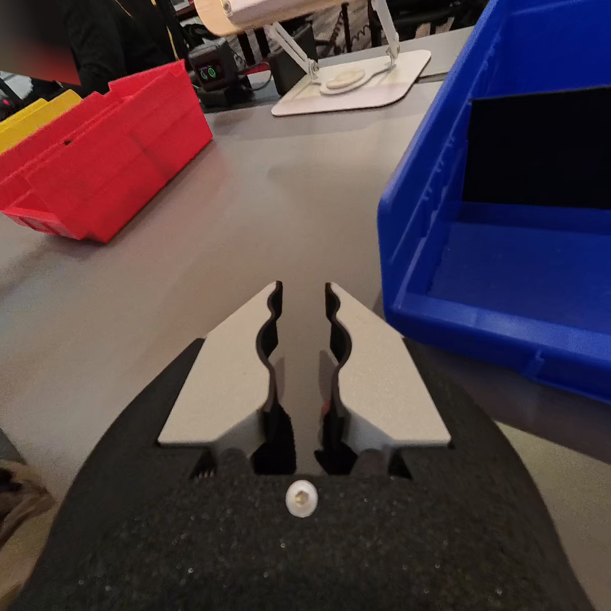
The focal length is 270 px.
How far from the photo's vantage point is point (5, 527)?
0.637 feet

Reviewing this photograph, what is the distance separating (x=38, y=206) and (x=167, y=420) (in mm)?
582

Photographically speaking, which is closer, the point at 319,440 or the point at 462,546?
the point at 462,546

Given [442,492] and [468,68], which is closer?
[442,492]

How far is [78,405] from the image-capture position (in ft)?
0.746

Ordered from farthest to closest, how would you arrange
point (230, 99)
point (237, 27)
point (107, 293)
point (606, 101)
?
point (230, 99)
point (237, 27)
point (107, 293)
point (606, 101)

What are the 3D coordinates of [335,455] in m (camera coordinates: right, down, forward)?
(0.017, 0.086, 0.151)

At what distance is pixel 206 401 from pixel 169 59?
1617 mm

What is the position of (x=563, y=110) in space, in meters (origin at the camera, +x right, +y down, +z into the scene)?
(0.147, -0.111, 0.156)

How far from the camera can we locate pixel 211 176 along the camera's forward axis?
40.5cm

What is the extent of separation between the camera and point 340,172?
12.31 inches

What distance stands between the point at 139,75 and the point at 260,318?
581 mm

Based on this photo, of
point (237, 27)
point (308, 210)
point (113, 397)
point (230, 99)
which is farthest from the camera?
point (230, 99)

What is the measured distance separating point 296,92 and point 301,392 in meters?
0.529

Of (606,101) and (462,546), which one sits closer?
(462,546)

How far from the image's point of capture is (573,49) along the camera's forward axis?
225 millimetres

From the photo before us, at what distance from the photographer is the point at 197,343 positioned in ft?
0.302

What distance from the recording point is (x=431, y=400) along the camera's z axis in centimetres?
7.1

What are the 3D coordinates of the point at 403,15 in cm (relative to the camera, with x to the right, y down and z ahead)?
(49.4, -146.2, 140.3)

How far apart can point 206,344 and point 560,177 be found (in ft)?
0.803

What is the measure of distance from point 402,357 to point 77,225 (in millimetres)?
417

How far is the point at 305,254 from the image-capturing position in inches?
9.99

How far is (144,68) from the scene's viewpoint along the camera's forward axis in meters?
1.087
